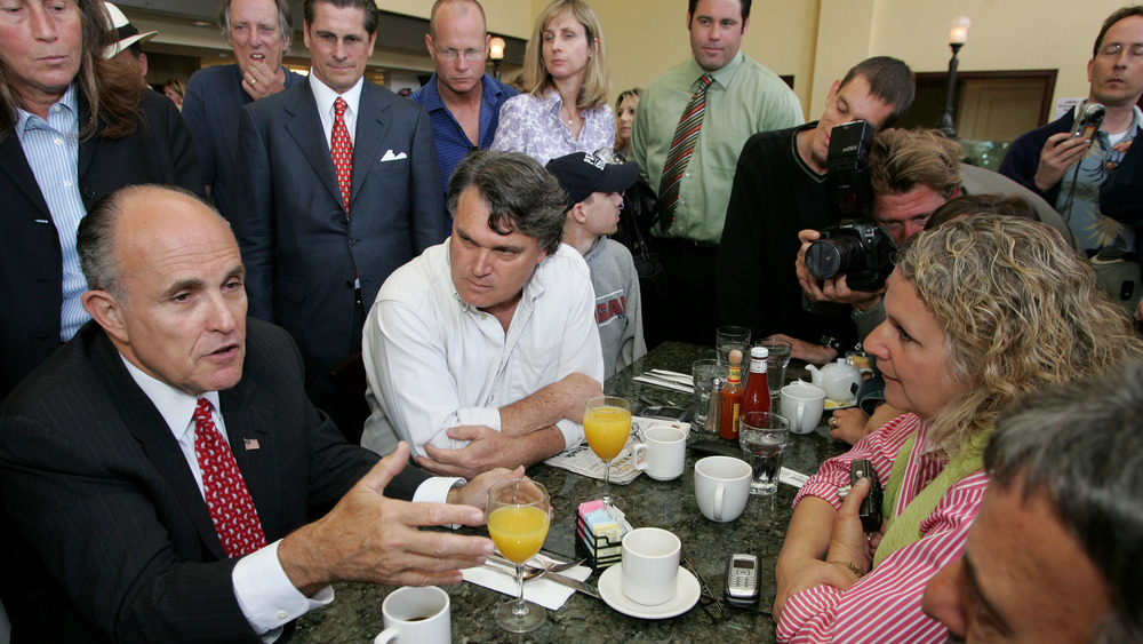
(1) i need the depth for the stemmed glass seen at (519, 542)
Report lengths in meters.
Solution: It's roughly 1.07m from the lens.
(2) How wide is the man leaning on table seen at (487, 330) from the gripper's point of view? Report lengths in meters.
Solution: Around 0.46m across.
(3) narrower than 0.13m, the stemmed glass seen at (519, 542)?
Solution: yes
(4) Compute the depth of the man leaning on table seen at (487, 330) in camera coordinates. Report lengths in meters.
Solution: Estimated at 1.67m.
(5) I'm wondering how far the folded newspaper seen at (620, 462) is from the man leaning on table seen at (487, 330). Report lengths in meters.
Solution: ~0.42m
